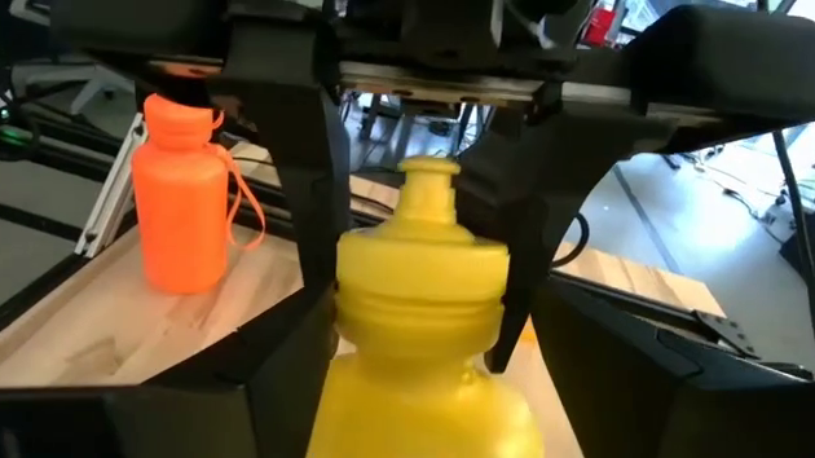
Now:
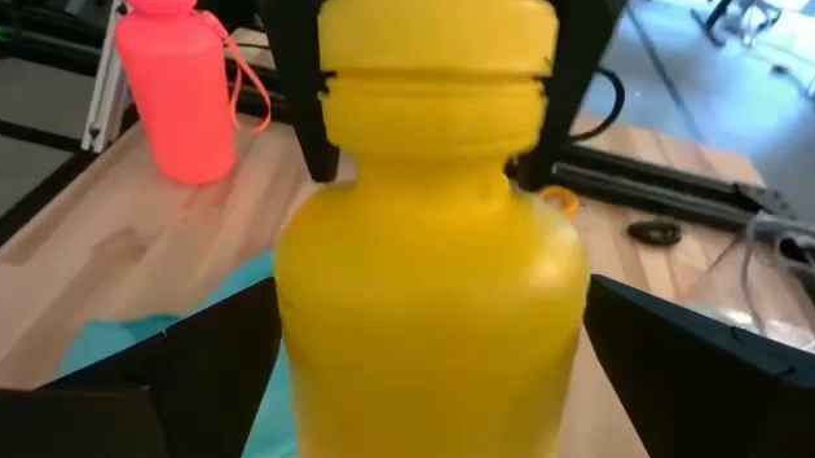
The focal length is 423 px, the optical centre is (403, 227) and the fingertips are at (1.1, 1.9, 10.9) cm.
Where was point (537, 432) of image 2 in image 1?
out of view
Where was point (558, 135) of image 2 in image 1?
[513, 329]
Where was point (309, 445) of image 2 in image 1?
out of view
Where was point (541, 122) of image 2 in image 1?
[499, 325]
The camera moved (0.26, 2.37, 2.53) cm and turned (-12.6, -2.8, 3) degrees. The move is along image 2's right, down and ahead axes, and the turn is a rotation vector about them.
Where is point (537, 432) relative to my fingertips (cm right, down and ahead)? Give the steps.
Match in image 1: out of view, so can't triangulate
Depth by eye ~ 9.0 cm
Right of the camera = (x - centre x) * depth / focal length = (537 - 403) * 9.0 / 423 = 2.9 cm
Down from the camera = (y - centre y) * depth / focal length = (432 - 227) * 9.0 / 423 = 4.4 cm
From the fingertips = (right, down, depth) - fingertips = (2.9, 4.4, 9.0) - (1.1, 1.9, 10.9) = (1.8, 2.5, -1.9) cm
Between the fingers? maybe
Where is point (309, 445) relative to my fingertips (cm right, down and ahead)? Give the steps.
Match in image 1: out of view, so can't triangulate
Depth by eye ~ 9.7 cm
Right of the camera = (x - centre x) * depth / focal length = (309 - 403) * 9.7 / 423 = -2.2 cm
Down from the camera = (y - centre y) * depth / focal length = (445 - 227) * 9.7 / 423 = 5.0 cm
From the fingertips = (right, down, depth) - fingertips = (-2.2, 5.0, 9.7) - (1.1, 1.9, 10.9) = (-3.3, 3.1, -1.2) cm
Between the fingers? no
